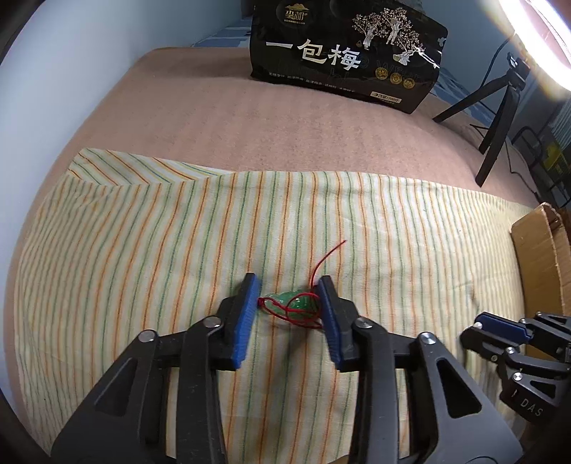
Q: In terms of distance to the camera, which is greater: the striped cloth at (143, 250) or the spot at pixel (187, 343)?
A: striped cloth at (143, 250)
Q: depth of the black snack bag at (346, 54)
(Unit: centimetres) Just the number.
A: 19.0
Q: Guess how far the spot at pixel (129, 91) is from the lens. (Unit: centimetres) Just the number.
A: 19.8
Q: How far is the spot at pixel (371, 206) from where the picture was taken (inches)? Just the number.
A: 5.9
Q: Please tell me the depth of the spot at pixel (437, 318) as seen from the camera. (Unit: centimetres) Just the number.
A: 11.6
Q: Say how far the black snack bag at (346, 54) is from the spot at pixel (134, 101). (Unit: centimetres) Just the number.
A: 25.8
